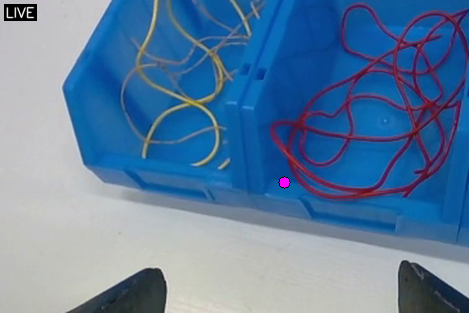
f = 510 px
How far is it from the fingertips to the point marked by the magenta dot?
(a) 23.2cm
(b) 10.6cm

(a) 23.2cm

